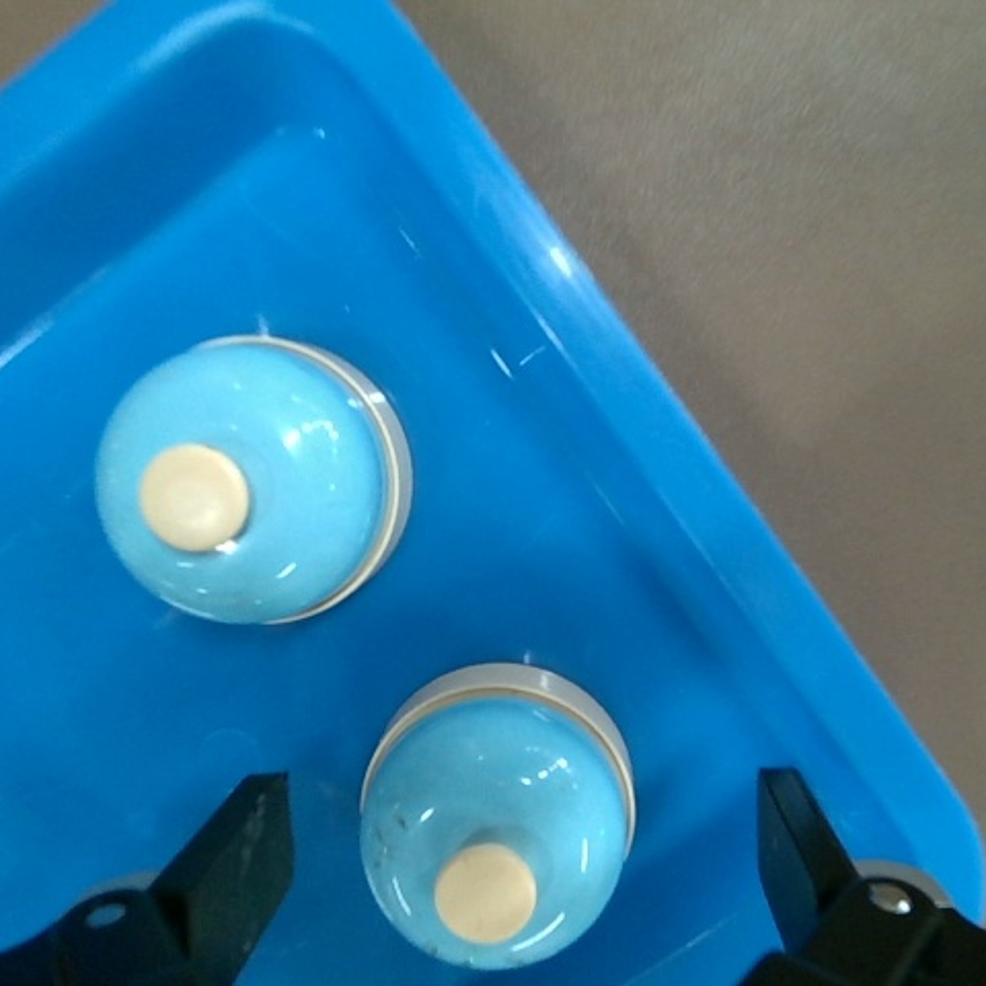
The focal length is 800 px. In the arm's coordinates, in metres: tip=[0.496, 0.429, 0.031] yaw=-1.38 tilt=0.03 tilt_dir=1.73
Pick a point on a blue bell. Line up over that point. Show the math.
Blue bell: pixel (500, 843)
Going straight down, the gripper lands at: (523, 785)
Offset right in the picture ≈ -0.004 m
Offset up in the picture ≈ -0.009 m
Picture right, in the arm's axes = (cos(yaw), sin(yaw)) = (cos(-1.38), sin(-1.38)) = (0.190, -0.982)
Picture up, in the arm's axes = (-sin(yaw), cos(yaw)) = (0.982, 0.190)
Move = offset right * picture right + offset up * picture up = -0.004 * (0.190, -0.982) + (-0.009) * (0.982, 0.190) = (-0.010, 0.002) m
New position = tip + move = (0.496, 0.429) + (-0.010, 0.002) = (0.486, 0.431) m
Length of the move = sqrt((-0.010)^2 + 0.002^2) = 0.010 m
Lined up to begin with (within 0.02 m)? 0.010 < 0.02, so yes
